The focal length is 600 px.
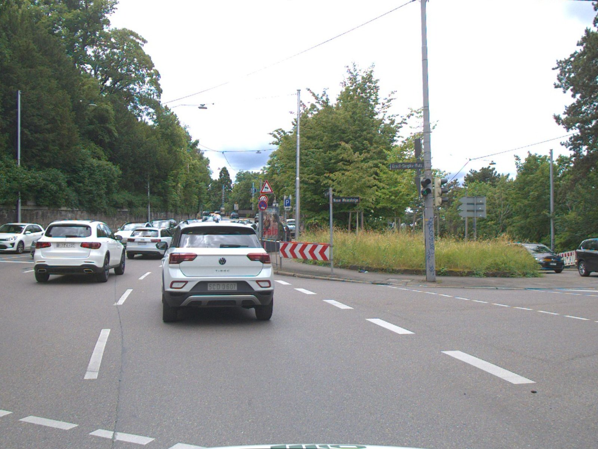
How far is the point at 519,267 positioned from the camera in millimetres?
22143

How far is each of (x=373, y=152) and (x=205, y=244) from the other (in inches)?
1104

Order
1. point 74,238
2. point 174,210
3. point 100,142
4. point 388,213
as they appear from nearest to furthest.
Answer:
1. point 74,238
2. point 388,213
3. point 100,142
4. point 174,210

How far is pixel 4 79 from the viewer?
116 ft

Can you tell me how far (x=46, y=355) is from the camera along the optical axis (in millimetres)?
6989

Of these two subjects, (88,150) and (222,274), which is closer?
(222,274)

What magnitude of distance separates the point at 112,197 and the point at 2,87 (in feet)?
49.6

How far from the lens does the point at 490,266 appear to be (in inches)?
844

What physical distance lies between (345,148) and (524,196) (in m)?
31.5

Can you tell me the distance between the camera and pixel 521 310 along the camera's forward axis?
37.7ft

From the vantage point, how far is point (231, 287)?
8.75 meters

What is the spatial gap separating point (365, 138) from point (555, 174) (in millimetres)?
29097

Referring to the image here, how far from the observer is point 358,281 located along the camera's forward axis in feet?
61.8

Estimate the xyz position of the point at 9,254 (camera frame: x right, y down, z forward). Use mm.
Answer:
(-13888, 1374, 28742)

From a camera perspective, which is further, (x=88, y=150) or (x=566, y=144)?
(x=88, y=150)

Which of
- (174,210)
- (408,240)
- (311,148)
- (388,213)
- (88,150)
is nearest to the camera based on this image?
(408,240)

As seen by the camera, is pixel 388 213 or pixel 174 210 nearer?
pixel 388 213

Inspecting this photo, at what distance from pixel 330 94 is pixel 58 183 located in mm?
18955

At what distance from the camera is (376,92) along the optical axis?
40.3m

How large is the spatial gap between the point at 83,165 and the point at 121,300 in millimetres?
35218

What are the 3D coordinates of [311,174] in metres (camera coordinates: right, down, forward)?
(0.77, -2.90, 36.94)

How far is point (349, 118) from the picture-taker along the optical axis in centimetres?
3816

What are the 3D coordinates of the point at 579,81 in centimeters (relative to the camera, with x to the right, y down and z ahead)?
(1599, -779, 3472)
